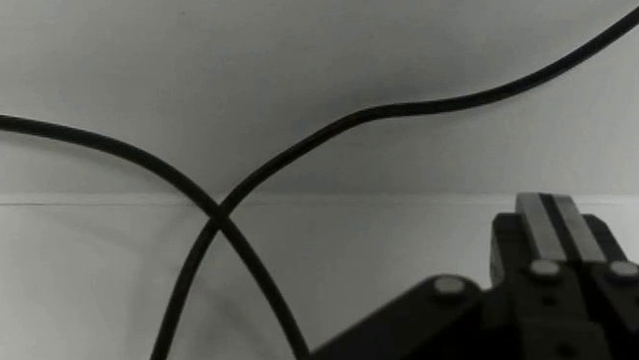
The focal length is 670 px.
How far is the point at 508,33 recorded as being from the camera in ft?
1.02

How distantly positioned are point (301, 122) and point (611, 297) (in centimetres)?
25.2

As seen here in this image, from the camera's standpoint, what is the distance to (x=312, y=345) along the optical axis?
0.33 meters

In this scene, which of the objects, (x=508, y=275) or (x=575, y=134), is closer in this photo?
(x=508, y=275)

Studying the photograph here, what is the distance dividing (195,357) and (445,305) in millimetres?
237

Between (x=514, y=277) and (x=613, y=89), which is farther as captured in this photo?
(x=613, y=89)

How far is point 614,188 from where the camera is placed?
0.38 metres

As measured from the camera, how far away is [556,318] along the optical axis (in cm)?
10.4

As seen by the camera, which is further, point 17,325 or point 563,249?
point 17,325

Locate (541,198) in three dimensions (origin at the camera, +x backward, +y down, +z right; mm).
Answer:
(-155, 5, 53)

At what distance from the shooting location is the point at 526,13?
302 mm

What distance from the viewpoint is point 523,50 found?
1.040ft

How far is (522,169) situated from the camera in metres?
0.38

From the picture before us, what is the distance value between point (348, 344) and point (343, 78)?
0.786ft

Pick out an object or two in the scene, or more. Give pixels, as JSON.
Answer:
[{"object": "black cable", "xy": [426, 108]}]

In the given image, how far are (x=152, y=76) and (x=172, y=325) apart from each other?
0.388 feet

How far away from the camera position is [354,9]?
306 millimetres

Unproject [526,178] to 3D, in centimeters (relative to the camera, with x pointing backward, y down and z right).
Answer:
(-38.0, -0.1, 12.2)
